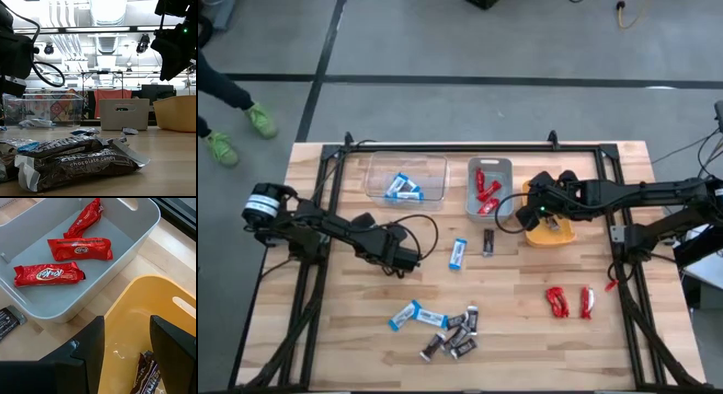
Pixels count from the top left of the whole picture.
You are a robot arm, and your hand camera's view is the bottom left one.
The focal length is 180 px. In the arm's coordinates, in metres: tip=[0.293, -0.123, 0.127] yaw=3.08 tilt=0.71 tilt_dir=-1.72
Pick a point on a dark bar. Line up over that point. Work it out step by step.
Dark bar: pixel (144, 373)
Going straight down, the gripper lands at: (115, 343)
Error right in the image ≈ 0.032 m
Error up in the image ≈ -0.036 m
Image right, in the arm's axes = (cos(yaw), sin(yaw)) = (cos(3.08), sin(3.08)) = (-0.998, 0.062)
Image up, in the arm's axes = (-sin(yaw), cos(yaw)) = (-0.062, -0.998)
Move = error right × image right + error up × image up = 0.032 × (-0.998, 0.062) + (-0.036) × (-0.062, -0.998) = (-0.030, 0.038) m
Goal = tip + move = (0.293, -0.123) + (-0.030, 0.038) = (0.263, -0.085) m
Length of the move = √((-0.030)² + 0.038²) = 0.048 m
Lined up before moving (within 0.02 m)? 0.048 ≥ 0.02, so no
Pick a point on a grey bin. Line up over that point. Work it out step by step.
Grey bin: pixel (6, 238)
Going straight down, the gripper lands at: (115, 343)
Error right in the image ≈ -0.142 m
Error up in the image ≈ 0.123 m
Image right, in the arm's axes = (cos(yaw), sin(yaw)) = (cos(3.08), sin(3.08)) = (-0.998, 0.062)
Image up, in the arm's axes = (-sin(yaw), cos(yaw)) = (-0.062, -0.998)
Move = error right × image right + error up × image up = -0.142 × (-0.998, 0.062) + 0.123 × (-0.062, -0.998) = (0.134, -0.132) m
Goal = tip + move = (0.293, -0.123) + (0.134, -0.132) = (0.427, -0.255) m
Length of the move = √(0.134² + (-0.132)²) = 0.188 m
Lined up before moving (within 0.02 m)? 0.188 ≥ 0.02, so no
